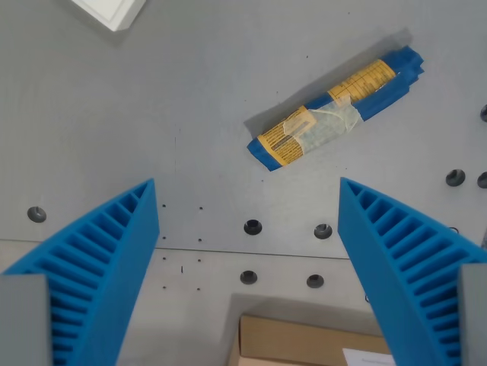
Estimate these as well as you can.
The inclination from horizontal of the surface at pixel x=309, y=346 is 90 deg.
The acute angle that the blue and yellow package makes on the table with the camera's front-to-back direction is 57 deg.
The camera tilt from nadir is 25 deg.
